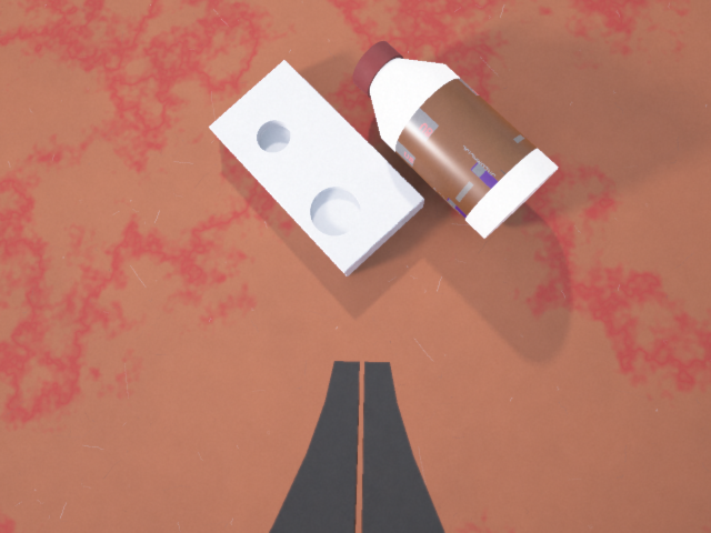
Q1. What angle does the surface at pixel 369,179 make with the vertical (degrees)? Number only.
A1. 90

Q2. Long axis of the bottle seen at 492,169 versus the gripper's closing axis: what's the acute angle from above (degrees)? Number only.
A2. 46

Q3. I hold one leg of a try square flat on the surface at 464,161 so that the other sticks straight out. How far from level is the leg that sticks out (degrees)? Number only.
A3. 61

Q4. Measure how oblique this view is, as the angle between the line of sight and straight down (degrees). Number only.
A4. 10

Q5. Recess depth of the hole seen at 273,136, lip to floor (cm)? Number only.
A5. 0.8

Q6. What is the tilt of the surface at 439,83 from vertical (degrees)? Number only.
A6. 74

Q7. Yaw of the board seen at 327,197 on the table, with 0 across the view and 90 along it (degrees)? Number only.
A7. 47

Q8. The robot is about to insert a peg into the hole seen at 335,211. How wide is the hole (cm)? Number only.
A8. 3.0

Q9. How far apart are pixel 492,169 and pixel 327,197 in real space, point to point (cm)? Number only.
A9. 9.9

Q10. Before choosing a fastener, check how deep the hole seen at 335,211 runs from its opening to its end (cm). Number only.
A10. 0.4

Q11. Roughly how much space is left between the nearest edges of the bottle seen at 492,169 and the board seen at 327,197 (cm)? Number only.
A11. 0.7

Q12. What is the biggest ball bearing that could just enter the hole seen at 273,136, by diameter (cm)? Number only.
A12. 2.2

